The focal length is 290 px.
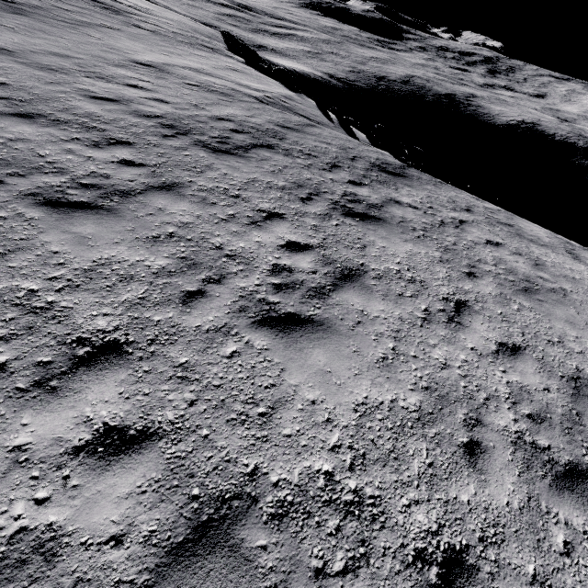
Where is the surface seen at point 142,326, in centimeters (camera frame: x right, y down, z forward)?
(-189, 41, 368)

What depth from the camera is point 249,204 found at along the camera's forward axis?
20.8ft

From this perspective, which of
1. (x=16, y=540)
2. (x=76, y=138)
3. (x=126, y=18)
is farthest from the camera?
(x=126, y=18)

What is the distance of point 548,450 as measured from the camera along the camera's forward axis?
3.83 metres

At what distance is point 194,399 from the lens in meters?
3.21

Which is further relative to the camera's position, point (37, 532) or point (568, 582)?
point (568, 582)

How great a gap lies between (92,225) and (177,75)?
10973 millimetres

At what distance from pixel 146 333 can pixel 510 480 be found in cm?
465

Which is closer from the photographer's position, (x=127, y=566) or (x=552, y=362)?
(x=127, y=566)

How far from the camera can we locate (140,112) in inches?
333

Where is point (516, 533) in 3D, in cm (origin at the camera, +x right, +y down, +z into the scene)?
(230, 248, 304)

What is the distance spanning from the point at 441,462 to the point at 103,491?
344 cm

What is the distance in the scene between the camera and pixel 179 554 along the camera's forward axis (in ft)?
7.69

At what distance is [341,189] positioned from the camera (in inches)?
317

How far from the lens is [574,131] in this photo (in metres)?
76.5

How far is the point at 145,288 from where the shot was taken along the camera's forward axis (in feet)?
13.5

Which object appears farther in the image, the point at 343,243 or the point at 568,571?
the point at 343,243

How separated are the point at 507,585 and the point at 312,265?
4.49m

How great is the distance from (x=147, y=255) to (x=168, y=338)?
162 centimetres

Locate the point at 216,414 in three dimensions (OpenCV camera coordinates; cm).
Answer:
(-83, 130, 315)

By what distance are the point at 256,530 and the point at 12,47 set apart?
15.1 meters

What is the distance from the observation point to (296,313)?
4.45 metres

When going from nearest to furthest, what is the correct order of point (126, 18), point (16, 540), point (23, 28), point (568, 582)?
point (16, 540) → point (568, 582) → point (23, 28) → point (126, 18)
